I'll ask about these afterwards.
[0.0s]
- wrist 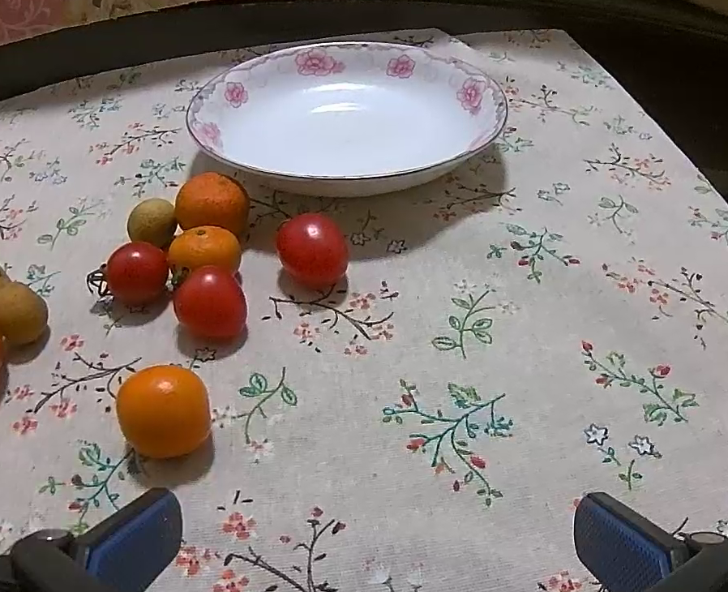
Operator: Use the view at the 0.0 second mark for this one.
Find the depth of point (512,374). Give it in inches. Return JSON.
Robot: {"value_in": 8.8}
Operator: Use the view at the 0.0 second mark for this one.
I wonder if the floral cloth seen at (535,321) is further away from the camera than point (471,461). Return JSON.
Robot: {"value": true}
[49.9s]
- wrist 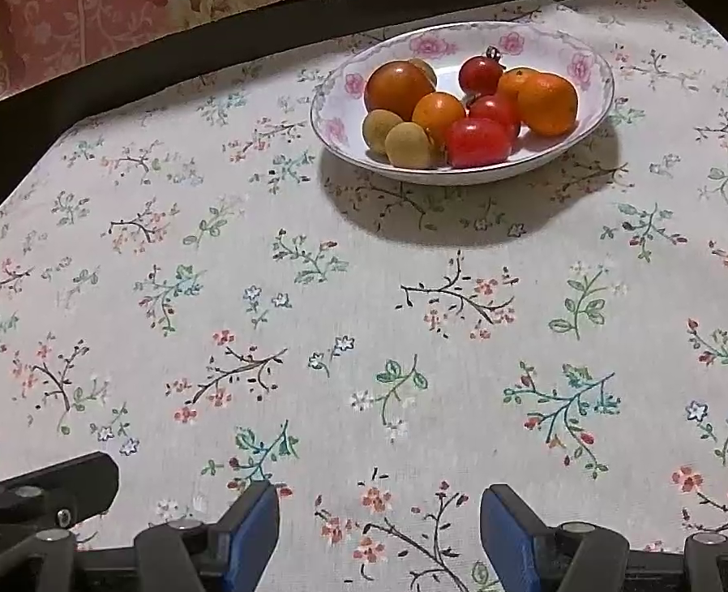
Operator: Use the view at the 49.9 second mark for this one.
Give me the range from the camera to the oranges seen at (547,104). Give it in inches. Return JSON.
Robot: {"value_in": 12.0}
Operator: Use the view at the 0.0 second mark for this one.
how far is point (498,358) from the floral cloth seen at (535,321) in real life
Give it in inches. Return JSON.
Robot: {"value_in": 1.1}
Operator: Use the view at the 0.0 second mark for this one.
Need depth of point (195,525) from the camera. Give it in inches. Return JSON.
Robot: {"value_in": 7.0}
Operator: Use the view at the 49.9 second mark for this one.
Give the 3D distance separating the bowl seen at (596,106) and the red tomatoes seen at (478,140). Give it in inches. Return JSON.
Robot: {"value_in": 3.0}
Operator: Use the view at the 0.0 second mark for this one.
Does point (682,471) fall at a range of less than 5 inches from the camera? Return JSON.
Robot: {"value": false}
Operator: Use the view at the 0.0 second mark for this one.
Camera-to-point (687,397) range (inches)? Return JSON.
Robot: {"value_in": 8.3}
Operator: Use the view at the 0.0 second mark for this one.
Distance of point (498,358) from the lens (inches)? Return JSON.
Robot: {"value_in": 9.0}
